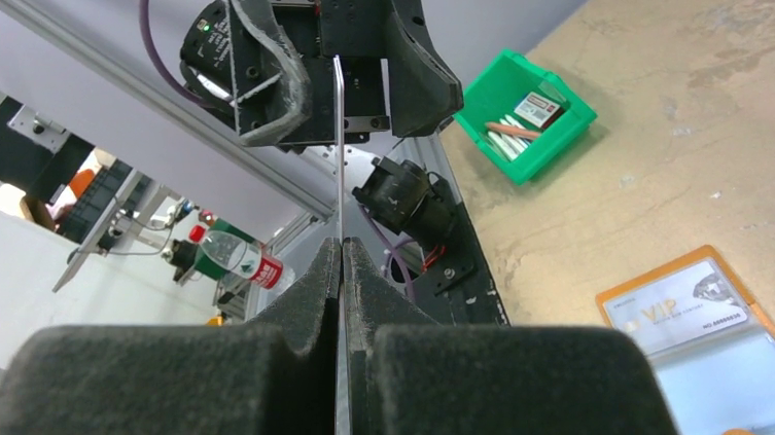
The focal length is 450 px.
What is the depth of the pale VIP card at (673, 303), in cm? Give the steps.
Actual size ≈ 5.4 cm
Edges: (662, 277), (688, 340)
Apparent size = √((688 - 662)² + (340 - 277)²) = 68 px
Distance from the camera = focal length · actual size / apparent size = 450 · 5.4 / 68 = 35.7 cm
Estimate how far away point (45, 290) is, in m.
2.650
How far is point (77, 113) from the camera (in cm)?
101.4
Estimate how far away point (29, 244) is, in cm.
270.2
